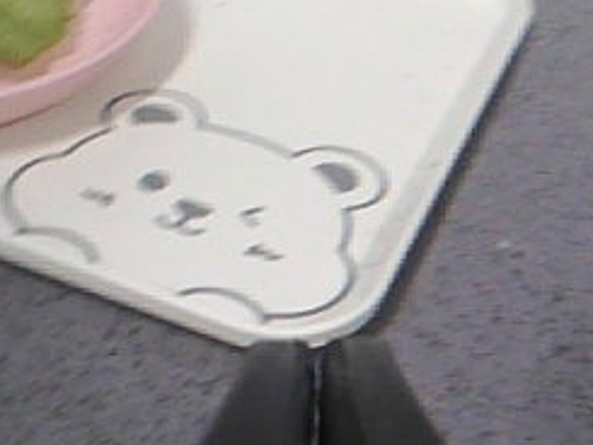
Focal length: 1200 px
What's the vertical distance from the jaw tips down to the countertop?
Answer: roughly 6.0 in
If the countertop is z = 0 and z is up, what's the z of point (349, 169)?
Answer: roughly 0.0 in
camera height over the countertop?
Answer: roughly 9.6 in
